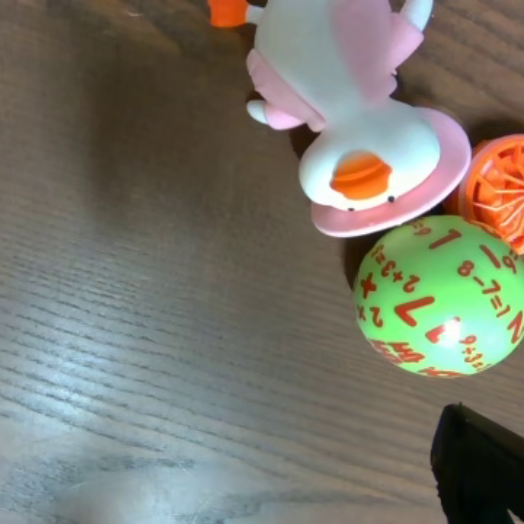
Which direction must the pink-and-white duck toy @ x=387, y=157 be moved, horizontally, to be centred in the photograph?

left

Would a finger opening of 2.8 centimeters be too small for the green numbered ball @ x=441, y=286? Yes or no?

yes

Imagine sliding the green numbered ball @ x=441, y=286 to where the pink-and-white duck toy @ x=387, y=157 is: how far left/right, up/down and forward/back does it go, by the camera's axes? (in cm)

left: 1.9 centimeters, up: 4.5 centimeters and forward: 0.1 centimeters

